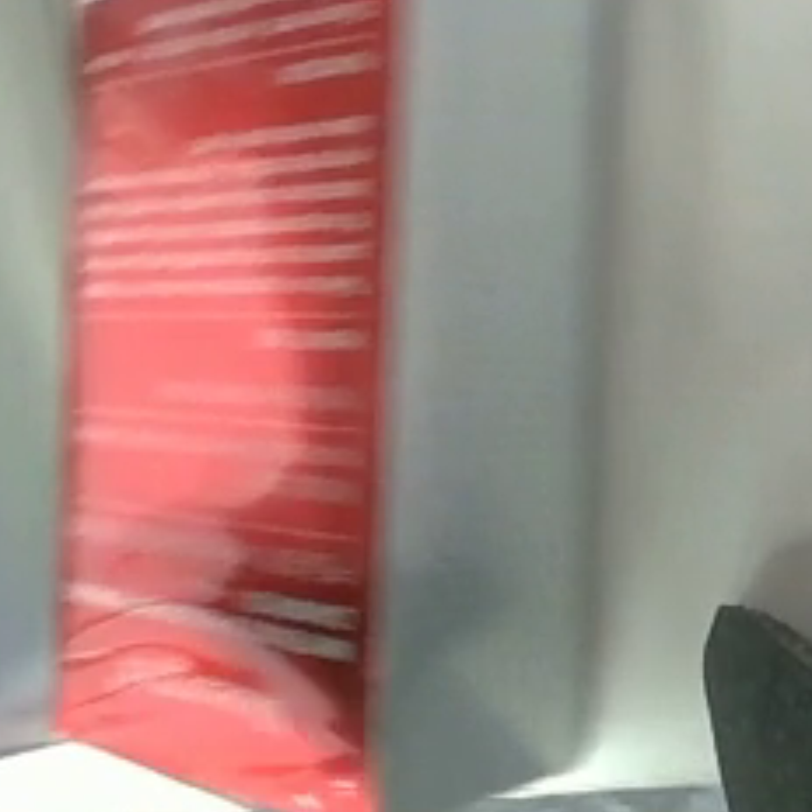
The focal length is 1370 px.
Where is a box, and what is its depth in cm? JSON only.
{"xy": [351, 29], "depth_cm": 13.7}
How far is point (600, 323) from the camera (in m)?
0.16
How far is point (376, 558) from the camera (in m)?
0.14
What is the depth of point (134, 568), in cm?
16.0
